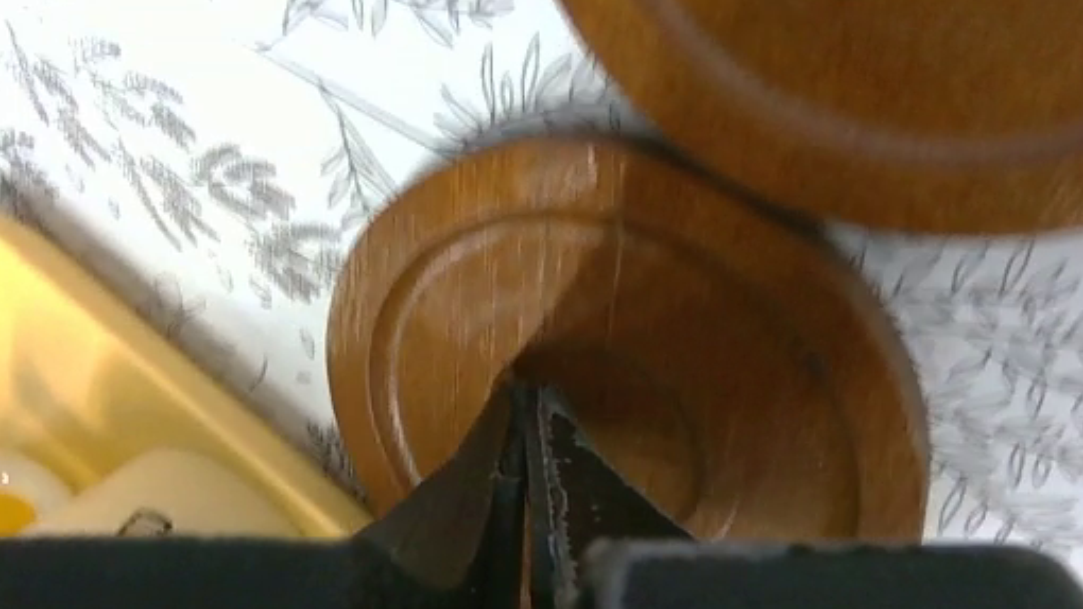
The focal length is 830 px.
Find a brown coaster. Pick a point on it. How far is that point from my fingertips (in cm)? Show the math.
Where the fingertips would meet: at (530, 395), depth ≈ 14.9 cm
Brown coaster: at (697, 349), depth ≈ 12.9 cm
Forward = object depth - fingertip depth = 12.9 - 14.9 = -2.0 cm
Right of the fingertips ≈ 2.6 cm
Down from the fingertips ≈ -1.0 cm
Distance = √(forward² + right² + down²) = √((-2.0)² + 2.6² + (-1.0)²) = 3.4 cm
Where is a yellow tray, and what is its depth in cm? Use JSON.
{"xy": [20, 334], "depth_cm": 22.9}
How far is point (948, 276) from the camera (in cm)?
11.6
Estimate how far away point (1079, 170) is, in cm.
9.5
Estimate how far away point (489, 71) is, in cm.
13.6
